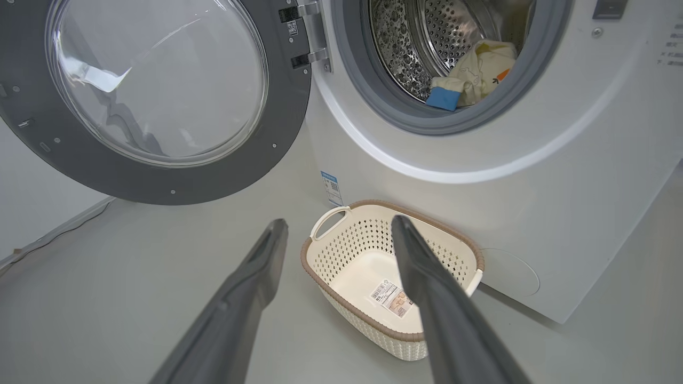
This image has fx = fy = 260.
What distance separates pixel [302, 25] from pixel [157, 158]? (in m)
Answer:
0.320
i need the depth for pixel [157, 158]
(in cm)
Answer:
41.5
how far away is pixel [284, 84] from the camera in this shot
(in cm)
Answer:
45.8
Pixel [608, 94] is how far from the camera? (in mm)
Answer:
226
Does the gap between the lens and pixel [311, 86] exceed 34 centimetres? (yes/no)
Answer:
yes
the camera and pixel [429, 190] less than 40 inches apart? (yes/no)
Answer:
yes
